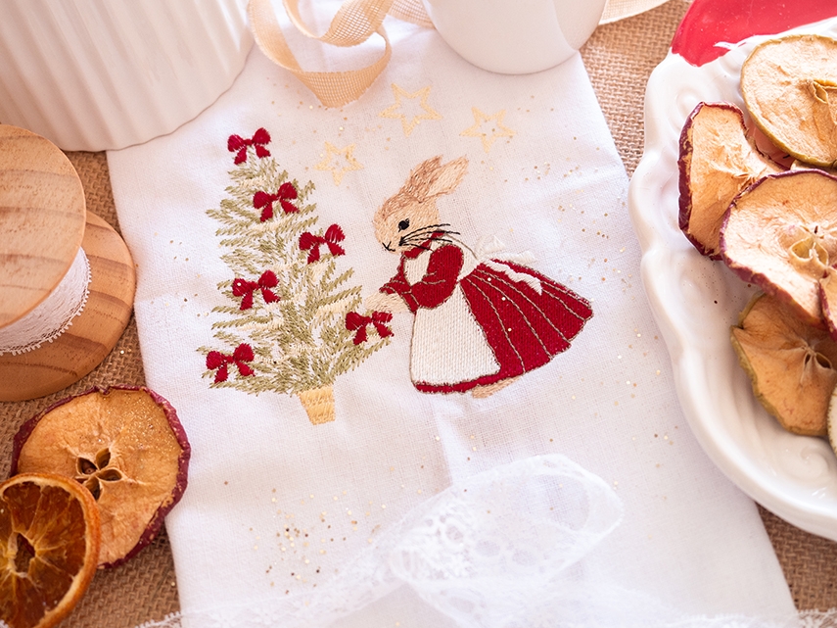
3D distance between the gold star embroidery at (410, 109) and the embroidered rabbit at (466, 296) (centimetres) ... 9.2
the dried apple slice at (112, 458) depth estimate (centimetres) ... 44.8
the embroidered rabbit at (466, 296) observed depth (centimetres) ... 47.7
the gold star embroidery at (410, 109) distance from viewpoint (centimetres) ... 52.3
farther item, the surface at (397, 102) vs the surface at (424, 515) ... surface at (397, 102)
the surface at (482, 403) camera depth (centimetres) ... 45.8
